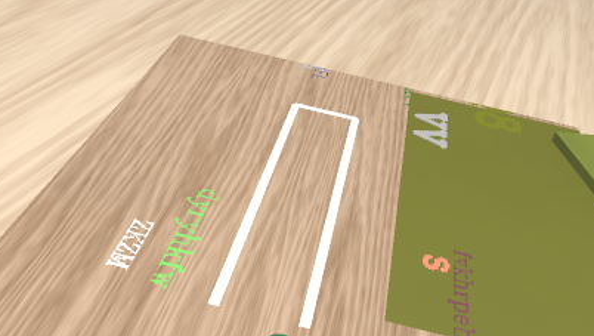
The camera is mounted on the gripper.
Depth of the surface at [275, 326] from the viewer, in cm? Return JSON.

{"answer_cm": 22}

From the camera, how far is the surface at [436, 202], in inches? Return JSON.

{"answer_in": 11}

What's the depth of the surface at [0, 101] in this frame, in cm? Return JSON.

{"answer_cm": 30}

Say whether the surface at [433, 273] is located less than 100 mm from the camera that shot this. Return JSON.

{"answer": false}

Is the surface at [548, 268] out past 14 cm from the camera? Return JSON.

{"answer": true}

